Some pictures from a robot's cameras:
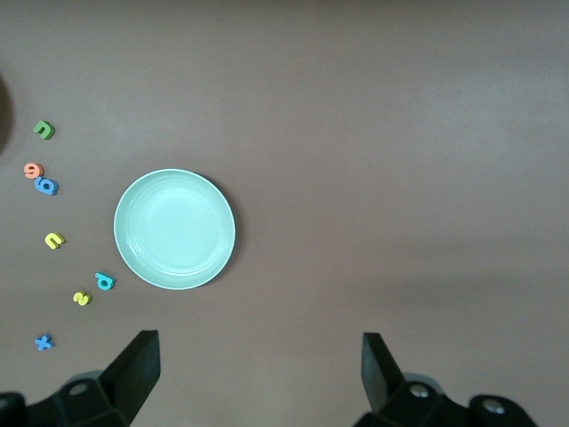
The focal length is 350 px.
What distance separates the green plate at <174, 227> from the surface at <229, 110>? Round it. It comes to 21 cm.
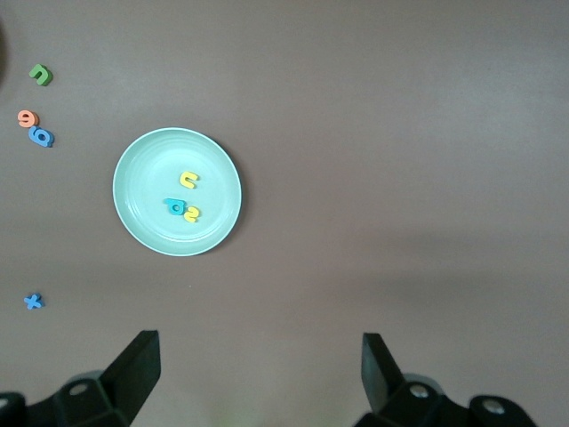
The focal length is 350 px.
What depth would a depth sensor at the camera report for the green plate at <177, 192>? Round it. Estimated at 55 cm.
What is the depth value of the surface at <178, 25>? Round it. It's 50 cm away.
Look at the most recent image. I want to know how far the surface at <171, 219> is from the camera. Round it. 56 cm, roughly.
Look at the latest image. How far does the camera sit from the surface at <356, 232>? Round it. Somewhere near 56 cm.
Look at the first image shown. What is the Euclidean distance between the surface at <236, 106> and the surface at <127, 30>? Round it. It comes to 21 cm.
